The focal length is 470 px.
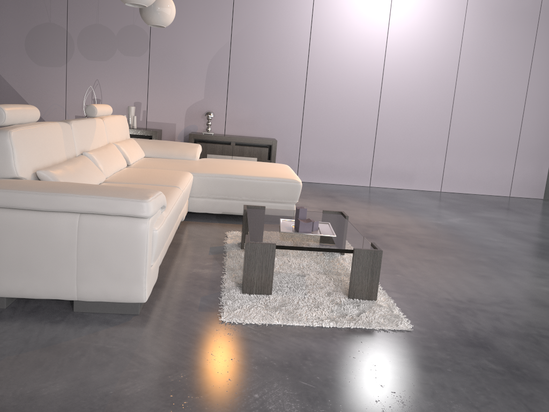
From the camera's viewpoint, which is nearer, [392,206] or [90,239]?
[90,239]

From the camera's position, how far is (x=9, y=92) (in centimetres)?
588

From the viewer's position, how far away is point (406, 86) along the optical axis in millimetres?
6253

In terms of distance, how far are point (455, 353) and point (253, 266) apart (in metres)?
0.99

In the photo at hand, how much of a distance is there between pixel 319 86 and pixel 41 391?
17.1 ft

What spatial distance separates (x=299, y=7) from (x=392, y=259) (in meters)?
3.91

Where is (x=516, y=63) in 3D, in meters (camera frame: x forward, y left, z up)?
(6.32, -3.21, 1.59)

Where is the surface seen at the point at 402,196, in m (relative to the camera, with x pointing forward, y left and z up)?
(5.88, -1.58, -0.17)

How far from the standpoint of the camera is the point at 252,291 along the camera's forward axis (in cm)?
241

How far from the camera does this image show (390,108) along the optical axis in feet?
20.6

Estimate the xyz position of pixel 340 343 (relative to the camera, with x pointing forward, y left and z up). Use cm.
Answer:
(201, -28, -68)

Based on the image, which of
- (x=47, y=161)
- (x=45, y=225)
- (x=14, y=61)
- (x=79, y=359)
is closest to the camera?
(x=79, y=359)

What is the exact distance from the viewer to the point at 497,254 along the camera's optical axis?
3.61 metres

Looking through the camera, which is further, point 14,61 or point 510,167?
point 510,167

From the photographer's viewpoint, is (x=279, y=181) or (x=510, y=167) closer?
(x=279, y=181)

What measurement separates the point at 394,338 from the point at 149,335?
1.05 meters

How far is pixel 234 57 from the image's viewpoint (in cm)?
602

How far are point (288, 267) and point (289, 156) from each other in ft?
11.6

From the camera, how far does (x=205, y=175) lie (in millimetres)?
3807

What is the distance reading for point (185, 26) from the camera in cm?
591

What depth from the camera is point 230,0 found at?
5.91 metres

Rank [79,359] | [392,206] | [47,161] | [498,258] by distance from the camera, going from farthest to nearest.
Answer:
[392,206]
[498,258]
[47,161]
[79,359]

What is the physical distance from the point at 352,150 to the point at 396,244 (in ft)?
9.32
